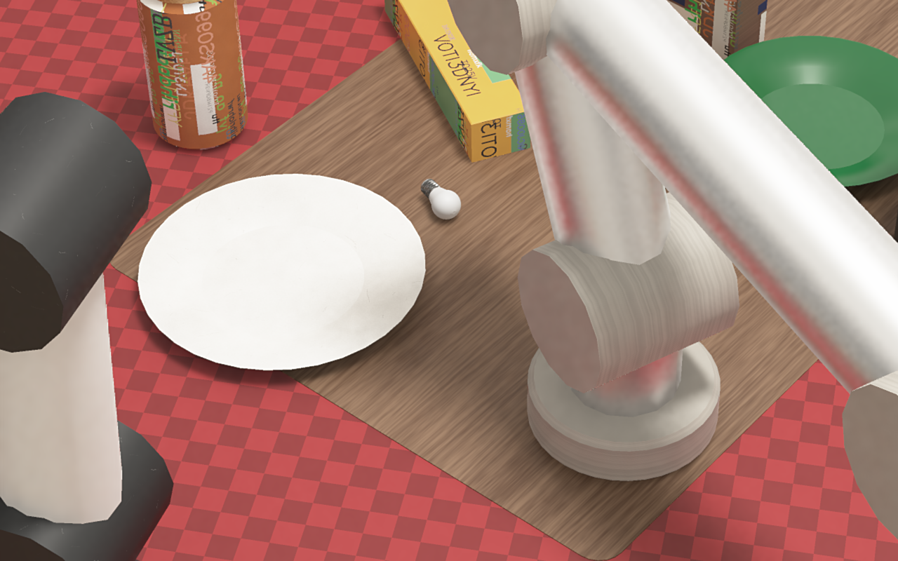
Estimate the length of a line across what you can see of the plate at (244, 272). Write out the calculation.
True size: about 19.4 cm
Endpoints: (138, 277), (425, 266)
Size in pixels = sqrt((425 - 138)^2 + (277 - 266)^2) = 287 px
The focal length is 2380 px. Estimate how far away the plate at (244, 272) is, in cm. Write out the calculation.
Depth = focal length * true size / size in pixels = 2380 * 19.4 / 287 = 160.9 cm
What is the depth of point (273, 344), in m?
1.57
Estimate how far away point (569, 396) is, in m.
1.49
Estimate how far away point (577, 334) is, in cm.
141.9
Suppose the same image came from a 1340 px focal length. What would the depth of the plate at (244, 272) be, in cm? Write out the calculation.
Depth = focal length * true size / size in pixels = 1340 * 19.4 / 287 = 90.6 cm
